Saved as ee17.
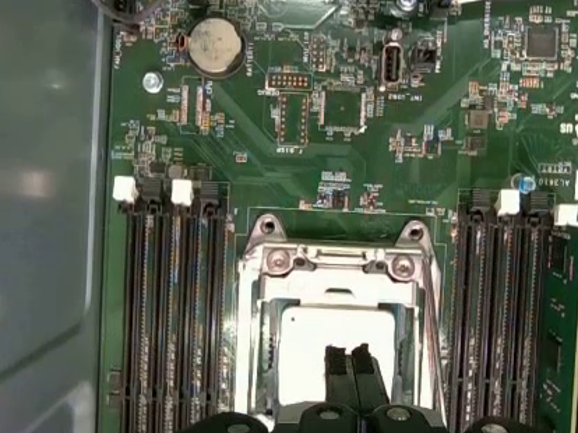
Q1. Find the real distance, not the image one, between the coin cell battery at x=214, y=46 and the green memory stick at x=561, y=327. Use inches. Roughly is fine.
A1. 6

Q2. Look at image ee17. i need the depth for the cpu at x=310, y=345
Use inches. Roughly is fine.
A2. 8

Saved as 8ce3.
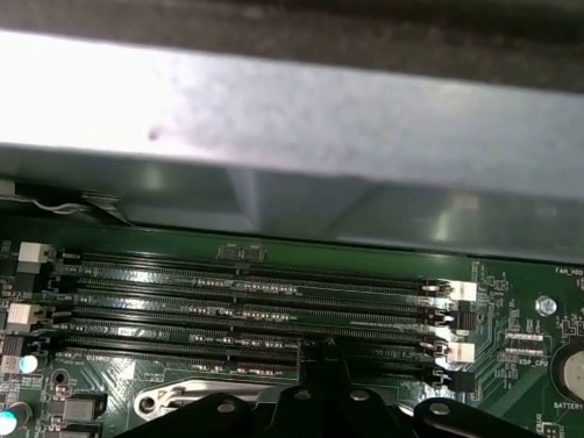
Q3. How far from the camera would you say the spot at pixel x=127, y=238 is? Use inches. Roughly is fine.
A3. 7

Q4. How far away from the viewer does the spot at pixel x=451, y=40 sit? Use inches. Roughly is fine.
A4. 1

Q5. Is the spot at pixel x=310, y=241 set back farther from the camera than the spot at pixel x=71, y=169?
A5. yes

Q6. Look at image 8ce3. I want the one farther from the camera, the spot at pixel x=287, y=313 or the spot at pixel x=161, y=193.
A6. spot at pixel x=287, y=313

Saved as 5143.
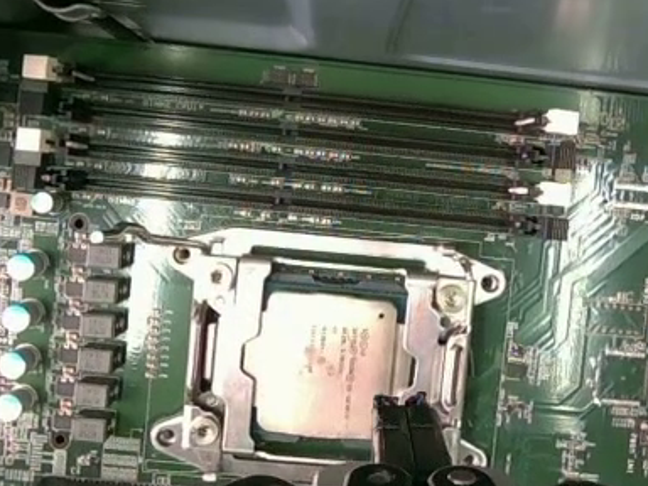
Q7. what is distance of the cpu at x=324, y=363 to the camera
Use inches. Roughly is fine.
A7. 8

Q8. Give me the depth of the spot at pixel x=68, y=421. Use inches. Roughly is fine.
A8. 8

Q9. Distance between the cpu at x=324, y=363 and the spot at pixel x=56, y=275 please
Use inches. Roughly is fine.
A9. 3

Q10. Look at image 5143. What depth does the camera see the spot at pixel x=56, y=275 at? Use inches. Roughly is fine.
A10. 8

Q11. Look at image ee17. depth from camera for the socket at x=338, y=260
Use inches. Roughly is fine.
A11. 8

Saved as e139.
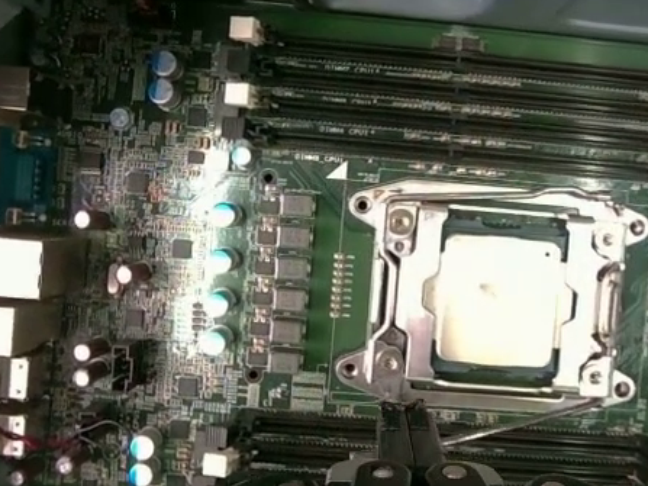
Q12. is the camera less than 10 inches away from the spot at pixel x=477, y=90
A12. yes

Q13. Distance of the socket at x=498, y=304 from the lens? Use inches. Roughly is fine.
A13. 7

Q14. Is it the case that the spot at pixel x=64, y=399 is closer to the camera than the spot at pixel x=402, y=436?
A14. no

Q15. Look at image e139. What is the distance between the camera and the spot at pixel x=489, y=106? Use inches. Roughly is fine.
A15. 7

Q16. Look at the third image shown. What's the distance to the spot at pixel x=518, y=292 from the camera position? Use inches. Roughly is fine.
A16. 8

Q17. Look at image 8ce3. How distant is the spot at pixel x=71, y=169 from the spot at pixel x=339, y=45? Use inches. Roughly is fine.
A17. 4

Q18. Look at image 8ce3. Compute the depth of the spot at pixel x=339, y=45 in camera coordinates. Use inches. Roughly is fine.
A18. 1

